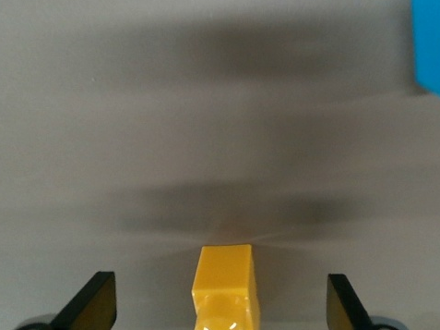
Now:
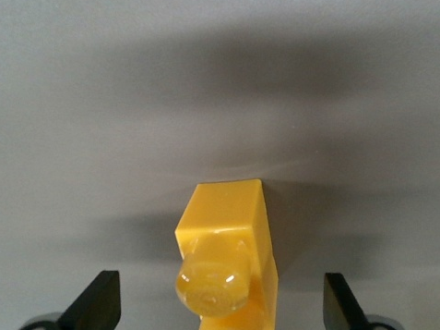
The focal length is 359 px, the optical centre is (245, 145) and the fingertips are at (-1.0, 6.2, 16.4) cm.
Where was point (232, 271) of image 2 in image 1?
[232, 322]
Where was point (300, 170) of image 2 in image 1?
[280, 238]
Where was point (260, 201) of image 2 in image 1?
[250, 262]
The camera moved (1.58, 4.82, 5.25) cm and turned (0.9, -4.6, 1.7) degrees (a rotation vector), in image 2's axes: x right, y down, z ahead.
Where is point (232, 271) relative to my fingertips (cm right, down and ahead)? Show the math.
Same point in image 1: (232, 322)
Lens distortion: small
Corrected for the turn = (232, 322) rotated by (-0.9, 4.6, -1.7) degrees = (266, 329)
Shift in y = 329 - 271 = 58 px
Pixels from centre = 329 - 145 = 184 px
Depth = (focal length × move down - pixels from centre × move ahead) / shift = (359 × 4.82 - 184 × 5.25) / 58 = (1730.38 - 966) / 58 = 764.38 / 58 = 13.2 cm
Right of the camera = (x - centre x) × depth / focal length = (232 - 245) × 13.2 / 359 = -0.5 cm
Down from the camera = (y - centre y) × depth / focal length = (271 - 145) × 13.2 / 359 = 4.6 cm
Offset = (right, down, depth) - fingertips = (-0.5, 4.6, 13.2) - (-1.0, 6.2, 16.4) = (0.5, -1.6, -3.2) cm
Would closing now pinch that exact spot? no
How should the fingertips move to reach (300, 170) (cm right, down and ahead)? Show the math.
Same point in image 1: (280, 238)
Lens distortion: small
Corrected for the turn = (280, 238) rotated by (-0.9, 4.6, -1.7) degrees = (312, 244)
Shift in y = 244 - 170 = 74 px
Pixels from centre = 244 - 145 = 99 px
Depth = (focal length × move down - pixels from centre × move ahead) / shift = (359 × 4.82 - 99 × 5.25) / 74 = (1730.38 - 519.75) / 74 = 1210.63 / 74 = 16.4 cm
Right of the camera = (x - centre x) × depth / focal length = (300 - 245) × 16.4 / 359 = 2.5 cm
Down from the camera = (y - centre y) × depth / focal length = (170 - 145) × 16.4 / 359 = 1.1 cm
Offset = (right, down, depth) - fingertips = (2.5, 1.1, 16.4) - (-1.0, 6.2, 16.4) = (3.5, -5.1, 0.0) cm
Would closing now pinch that exact spot? no
